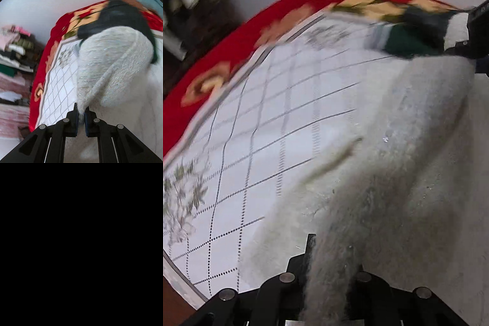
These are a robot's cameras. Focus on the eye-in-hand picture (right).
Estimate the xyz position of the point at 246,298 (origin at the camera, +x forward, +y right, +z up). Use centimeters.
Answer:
(6.2, -3.4, -5.6)

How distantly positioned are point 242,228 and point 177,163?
22.1cm

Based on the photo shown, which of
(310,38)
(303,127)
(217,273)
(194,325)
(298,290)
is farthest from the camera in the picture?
(310,38)

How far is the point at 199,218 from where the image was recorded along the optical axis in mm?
261

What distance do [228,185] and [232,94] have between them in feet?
0.723

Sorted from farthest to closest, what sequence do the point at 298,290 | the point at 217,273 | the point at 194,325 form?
the point at 217,273, the point at 298,290, the point at 194,325

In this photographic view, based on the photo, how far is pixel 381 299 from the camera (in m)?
0.060

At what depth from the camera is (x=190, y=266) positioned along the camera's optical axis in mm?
226

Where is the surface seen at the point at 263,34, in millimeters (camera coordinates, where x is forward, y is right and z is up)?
(481, -186, 403)

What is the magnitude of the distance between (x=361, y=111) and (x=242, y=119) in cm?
22.2

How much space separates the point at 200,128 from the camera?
13.86 inches

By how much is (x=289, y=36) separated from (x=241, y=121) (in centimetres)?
30.7

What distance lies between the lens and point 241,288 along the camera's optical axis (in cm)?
20.8

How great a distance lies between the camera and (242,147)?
12.41 inches

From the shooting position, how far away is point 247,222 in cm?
25.3

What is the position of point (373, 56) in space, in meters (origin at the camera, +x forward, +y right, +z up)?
(0.379, 0.105, 0.242)

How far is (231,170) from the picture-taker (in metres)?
0.298

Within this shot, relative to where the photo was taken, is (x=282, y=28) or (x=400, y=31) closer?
(x=400, y=31)

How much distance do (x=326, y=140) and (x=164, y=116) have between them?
0.463 metres

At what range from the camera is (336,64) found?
1.239 ft

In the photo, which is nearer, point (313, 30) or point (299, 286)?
point (299, 286)

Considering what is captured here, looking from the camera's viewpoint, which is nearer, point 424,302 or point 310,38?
point 424,302

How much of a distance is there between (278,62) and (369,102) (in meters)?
0.245
